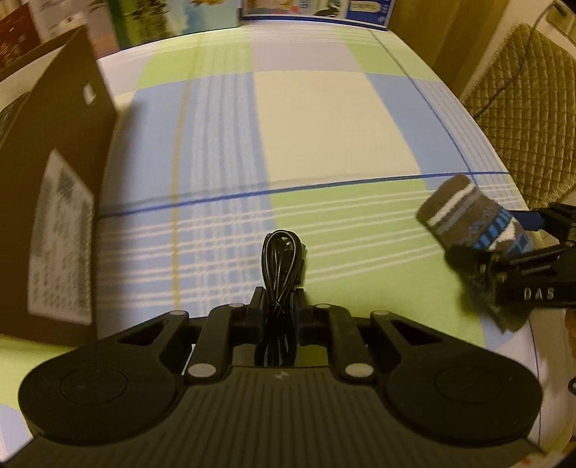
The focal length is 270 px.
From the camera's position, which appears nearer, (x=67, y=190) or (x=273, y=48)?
(x=67, y=190)

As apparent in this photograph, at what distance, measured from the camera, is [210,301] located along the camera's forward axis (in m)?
0.168

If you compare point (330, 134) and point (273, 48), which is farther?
point (273, 48)

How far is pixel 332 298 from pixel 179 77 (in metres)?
0.297

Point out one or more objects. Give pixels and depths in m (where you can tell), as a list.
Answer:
- brown cardboard box (47, 187)
- checked tablecloth (324, 119): 0.251 m
- coiled black cable (283, 266)
- quilted seat (521, 107)
- sock (464, 219): 0.181 m

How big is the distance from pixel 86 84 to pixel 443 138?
1.210 ft

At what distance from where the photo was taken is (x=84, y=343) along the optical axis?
12.6 centimetres

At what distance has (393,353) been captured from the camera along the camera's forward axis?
6.8 cm

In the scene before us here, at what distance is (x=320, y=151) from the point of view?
0.231 m

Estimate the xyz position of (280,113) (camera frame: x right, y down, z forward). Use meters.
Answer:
(-0.002, -0.113, 0.249)

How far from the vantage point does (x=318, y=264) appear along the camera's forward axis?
185mm

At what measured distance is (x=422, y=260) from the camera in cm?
19.1

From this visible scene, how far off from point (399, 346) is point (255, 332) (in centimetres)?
5.4

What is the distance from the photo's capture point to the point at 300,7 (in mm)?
351

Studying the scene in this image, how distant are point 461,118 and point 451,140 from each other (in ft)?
0.224

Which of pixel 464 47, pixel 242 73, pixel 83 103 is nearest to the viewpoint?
pixel 83 103

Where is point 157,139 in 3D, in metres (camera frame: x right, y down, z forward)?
(-0.118, -0.083, 0.226)

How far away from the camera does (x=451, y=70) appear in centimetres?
61.1
